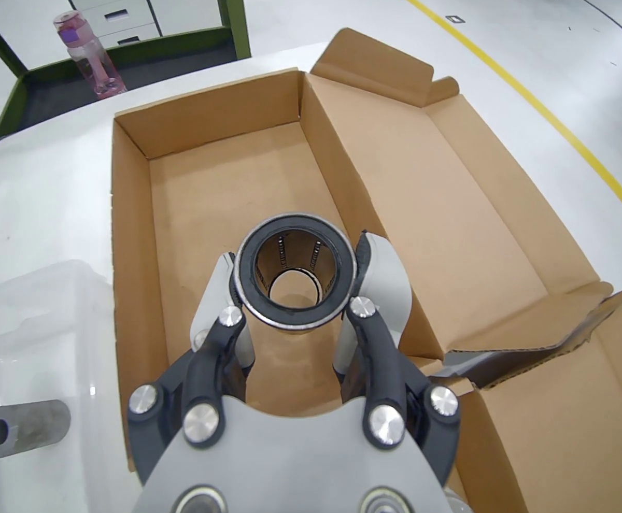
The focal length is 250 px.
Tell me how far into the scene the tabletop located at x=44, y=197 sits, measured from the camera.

about 29.0 cm

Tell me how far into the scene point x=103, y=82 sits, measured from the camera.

about 56.2 cm

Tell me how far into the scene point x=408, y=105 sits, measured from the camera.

about 34.1 cm

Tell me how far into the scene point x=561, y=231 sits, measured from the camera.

about 27.6 cm

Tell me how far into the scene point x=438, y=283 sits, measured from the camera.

about 18.6 cm

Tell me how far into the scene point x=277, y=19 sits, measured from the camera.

about 158.0 cm

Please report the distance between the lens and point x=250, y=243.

about 11.2 cm

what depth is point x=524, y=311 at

about 21.9 cm

